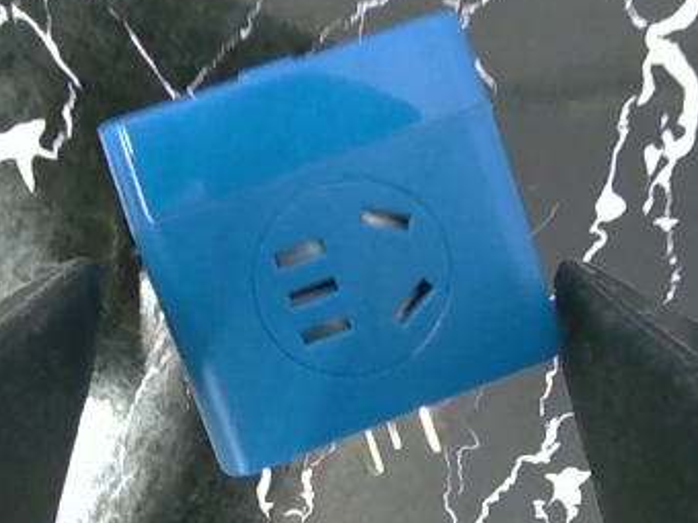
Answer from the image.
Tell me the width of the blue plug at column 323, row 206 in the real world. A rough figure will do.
Something like 6cm.
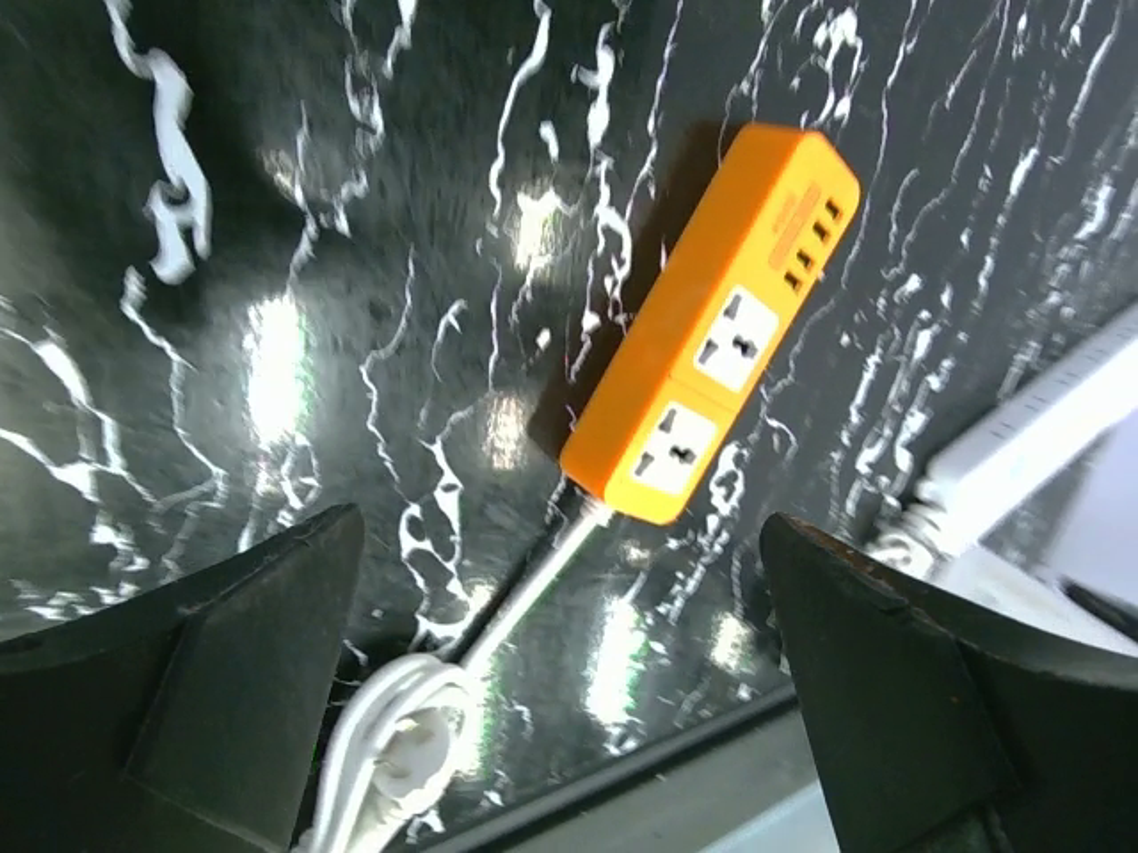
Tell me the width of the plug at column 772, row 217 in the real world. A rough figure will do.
Something like 6cm.
